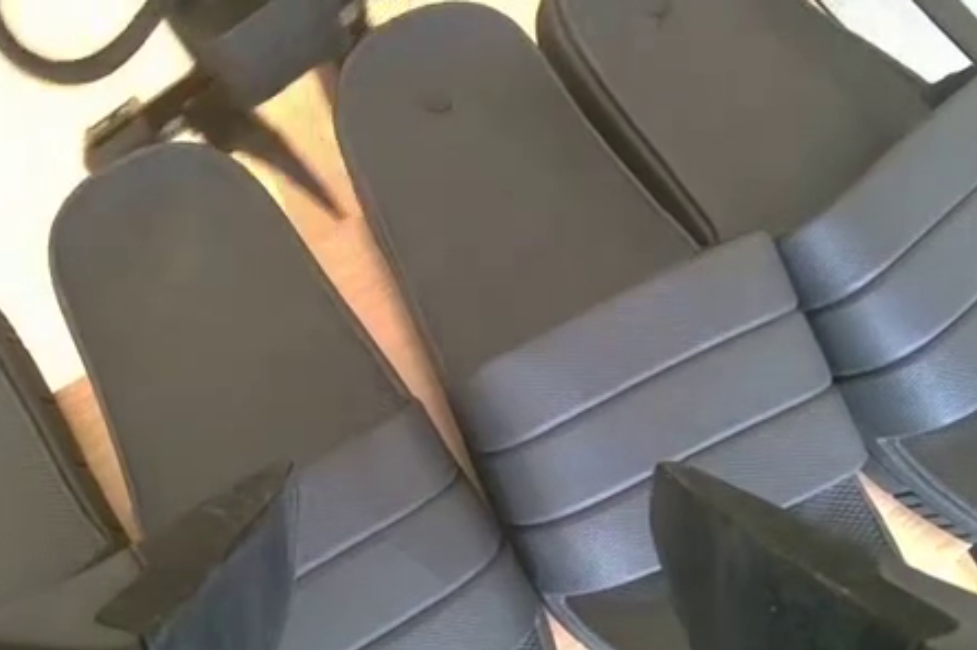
Input: Operator check: the black slides at (363, 376) left or right of TCP? Answer in JSON.
Output: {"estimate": "left"}
